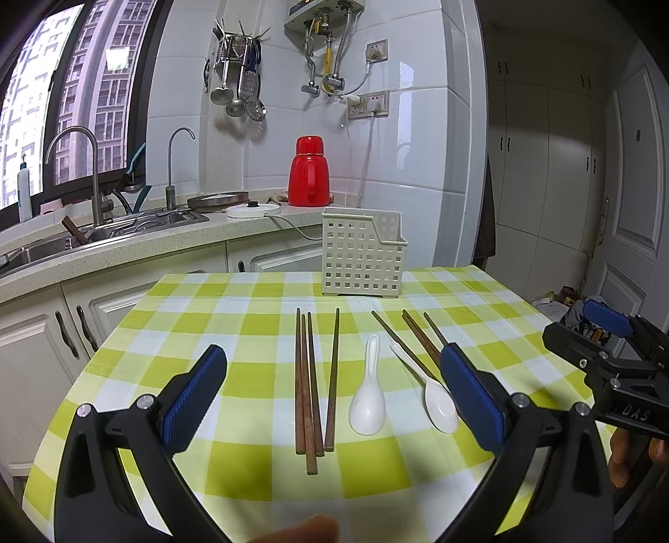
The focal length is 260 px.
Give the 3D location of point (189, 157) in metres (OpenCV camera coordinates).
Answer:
(-0.616, -0.503, 0.897)

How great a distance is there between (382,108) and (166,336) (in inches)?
31.92

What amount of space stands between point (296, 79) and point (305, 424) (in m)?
1.195

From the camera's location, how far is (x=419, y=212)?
0.692 meters

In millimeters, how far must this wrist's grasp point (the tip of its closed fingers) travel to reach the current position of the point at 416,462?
154

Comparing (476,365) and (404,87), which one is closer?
(476,365)

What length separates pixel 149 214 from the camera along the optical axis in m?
0.739

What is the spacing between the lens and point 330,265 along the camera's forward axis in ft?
1.455

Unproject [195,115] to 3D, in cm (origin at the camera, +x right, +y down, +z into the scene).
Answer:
(-58.8, -68.1, 82.4)

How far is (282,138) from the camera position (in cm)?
95.8

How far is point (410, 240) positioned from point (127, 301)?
78.0 cm

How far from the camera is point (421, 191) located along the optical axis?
2.198ft

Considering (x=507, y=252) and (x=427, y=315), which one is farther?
(x=507, y=252)

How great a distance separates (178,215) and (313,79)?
0.738 m

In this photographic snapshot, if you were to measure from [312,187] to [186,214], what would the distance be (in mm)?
397

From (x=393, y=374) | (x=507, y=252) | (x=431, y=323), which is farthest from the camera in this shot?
(x=507, y=252)

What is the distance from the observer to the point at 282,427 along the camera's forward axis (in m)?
0.209

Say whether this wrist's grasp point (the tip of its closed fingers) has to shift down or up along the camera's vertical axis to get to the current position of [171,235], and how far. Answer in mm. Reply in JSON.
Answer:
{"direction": "up", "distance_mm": 120}

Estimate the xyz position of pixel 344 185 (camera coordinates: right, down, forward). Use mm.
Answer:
(39, -319, 882)

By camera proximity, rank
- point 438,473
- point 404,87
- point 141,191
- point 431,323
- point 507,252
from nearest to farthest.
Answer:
1. point 438,473
2. point 431,323
3. point 404,87
4. point 141,191
5. point 507,252

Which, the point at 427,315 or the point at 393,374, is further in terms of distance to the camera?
the point at 427,315

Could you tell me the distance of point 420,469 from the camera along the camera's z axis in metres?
0.166

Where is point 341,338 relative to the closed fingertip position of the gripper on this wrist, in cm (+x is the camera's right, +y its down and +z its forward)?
(1.2, 5.3, 21.9)

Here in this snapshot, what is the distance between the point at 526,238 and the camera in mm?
1799

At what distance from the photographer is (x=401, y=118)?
25.27 inches

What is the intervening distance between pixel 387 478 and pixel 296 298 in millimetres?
335

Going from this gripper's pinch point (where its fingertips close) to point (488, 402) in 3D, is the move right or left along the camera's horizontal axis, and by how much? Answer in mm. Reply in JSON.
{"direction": "right", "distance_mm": 52}
